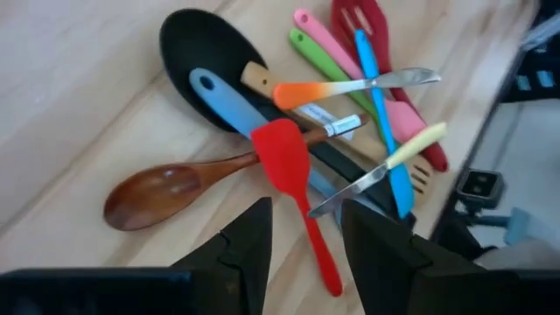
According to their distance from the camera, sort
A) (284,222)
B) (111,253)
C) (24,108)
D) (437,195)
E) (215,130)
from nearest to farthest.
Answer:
1. (24,108)
2. (111,253)
3. (215,130)
4. (284,222)
5. (437,195)

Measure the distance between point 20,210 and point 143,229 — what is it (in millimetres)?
72

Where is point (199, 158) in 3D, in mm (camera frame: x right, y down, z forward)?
(-67, -1, 231)

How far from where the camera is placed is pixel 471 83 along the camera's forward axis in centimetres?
43.8

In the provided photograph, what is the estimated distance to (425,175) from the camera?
360mm

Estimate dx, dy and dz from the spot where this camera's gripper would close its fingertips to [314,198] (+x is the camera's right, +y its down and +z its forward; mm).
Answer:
(23, 21, 187)

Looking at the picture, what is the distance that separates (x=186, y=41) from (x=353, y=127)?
16.2 cm

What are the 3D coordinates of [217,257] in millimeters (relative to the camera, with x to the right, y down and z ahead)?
(-14, 21, 62)

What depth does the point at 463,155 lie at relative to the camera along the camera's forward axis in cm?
43.3

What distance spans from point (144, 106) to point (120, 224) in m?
0.086

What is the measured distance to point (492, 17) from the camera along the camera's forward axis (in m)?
0.465

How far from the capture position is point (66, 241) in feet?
0.608

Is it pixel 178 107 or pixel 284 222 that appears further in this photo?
pixel 284 222

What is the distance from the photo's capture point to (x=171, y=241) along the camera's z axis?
222 mm

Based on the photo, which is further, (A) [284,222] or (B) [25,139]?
(A) [284,222]

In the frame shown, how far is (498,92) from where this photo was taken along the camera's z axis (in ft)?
1.593

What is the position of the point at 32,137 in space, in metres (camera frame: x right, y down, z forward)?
(-0.155, -0.014, 0.174)

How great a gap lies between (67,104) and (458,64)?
0.479 m

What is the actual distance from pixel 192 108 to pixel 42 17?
0.341ft

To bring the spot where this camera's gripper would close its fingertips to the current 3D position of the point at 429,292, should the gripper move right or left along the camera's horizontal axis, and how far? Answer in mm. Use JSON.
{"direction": "right", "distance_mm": 18}

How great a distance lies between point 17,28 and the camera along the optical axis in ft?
0.550

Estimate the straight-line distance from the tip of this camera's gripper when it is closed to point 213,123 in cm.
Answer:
14.0

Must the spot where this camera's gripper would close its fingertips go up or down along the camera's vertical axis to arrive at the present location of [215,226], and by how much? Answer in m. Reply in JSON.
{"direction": "down", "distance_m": 0.037}

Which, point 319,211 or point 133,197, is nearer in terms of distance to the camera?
point 133,197

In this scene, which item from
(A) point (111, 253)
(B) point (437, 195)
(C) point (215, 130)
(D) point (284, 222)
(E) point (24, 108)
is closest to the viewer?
(E) point (24, 108)

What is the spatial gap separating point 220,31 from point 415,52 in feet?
0.900
